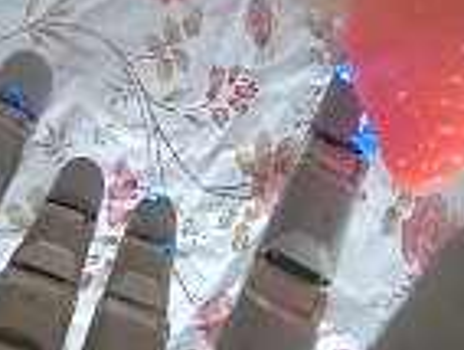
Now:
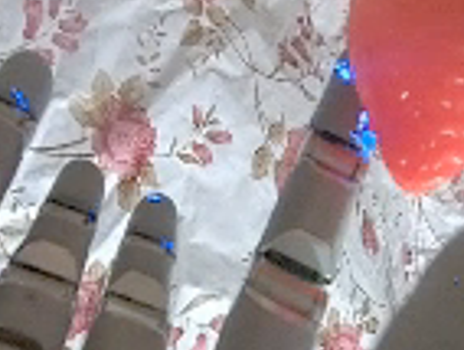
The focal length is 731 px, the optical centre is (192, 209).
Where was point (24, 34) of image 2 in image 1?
[207, 95]
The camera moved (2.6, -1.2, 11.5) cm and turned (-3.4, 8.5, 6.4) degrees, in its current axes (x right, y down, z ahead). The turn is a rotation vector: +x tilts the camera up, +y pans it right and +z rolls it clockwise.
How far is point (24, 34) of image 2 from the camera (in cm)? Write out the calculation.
Same point in image 1: (207, 95)
Lens distortion: small, but non-square pixels can throw off triangulation
Depth ≈ 53.0 cm
